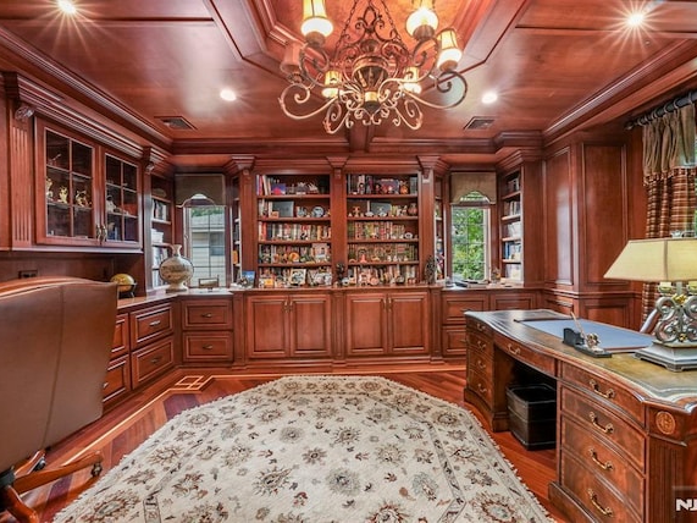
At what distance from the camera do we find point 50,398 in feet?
5.41

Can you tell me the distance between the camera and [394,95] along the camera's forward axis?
2.04 metres

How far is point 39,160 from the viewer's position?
268 centimetres

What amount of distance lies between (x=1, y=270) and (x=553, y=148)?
17.4ft

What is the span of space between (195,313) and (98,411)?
2089 mm

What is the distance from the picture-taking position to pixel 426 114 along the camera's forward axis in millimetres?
3337

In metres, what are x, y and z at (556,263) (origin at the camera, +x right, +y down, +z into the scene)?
(2.38, 0.02, 3.81)

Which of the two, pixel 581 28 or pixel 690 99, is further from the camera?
pixel 690 99

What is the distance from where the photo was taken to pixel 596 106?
3.02 metres

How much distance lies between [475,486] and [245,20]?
2.91 m

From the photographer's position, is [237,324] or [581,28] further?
[237,324]

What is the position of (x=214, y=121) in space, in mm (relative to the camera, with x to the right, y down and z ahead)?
(-1375, -1435, 3521)

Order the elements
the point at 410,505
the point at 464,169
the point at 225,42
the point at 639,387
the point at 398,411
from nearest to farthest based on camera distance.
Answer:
the point at 639,387, the point at 410,505, the point at 225,42, the point at 398,411, the point at 464,169

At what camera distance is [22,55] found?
7.62ft

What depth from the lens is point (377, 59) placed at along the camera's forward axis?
180 centimetres

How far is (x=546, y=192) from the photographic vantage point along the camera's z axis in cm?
392

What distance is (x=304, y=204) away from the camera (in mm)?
4501

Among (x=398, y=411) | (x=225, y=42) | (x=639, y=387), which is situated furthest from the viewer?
(x=398, y=411)

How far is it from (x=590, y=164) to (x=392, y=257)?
2.35 meters

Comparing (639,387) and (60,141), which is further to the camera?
(60,141)

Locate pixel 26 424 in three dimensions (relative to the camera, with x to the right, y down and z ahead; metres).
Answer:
(-1.44, 0.73, 1.57)

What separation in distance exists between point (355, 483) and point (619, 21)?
3078 millimetres

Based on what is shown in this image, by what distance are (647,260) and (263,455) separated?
2.35 meters
